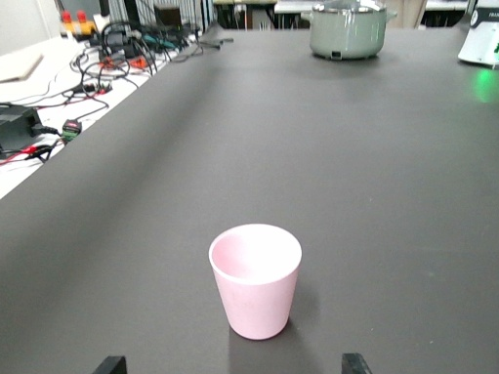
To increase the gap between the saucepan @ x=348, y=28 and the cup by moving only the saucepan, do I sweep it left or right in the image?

right

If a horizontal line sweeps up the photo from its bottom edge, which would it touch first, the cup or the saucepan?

the cup

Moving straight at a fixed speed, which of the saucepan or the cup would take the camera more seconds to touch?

the saucepan

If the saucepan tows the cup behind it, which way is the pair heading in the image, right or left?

right

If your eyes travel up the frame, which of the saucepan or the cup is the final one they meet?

the saucepan

